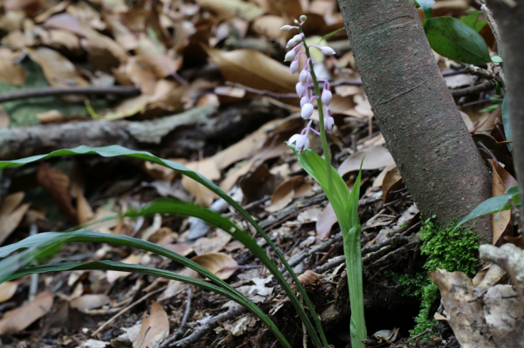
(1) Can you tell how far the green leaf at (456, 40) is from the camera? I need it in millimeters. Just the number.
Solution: 417
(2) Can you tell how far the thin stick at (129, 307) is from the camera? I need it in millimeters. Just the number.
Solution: 497
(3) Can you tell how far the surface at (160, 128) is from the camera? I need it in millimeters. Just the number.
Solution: 728
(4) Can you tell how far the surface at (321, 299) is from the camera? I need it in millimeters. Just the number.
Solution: 398
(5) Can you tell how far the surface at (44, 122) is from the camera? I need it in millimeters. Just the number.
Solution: 731
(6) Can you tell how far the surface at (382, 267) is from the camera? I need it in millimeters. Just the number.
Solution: 388
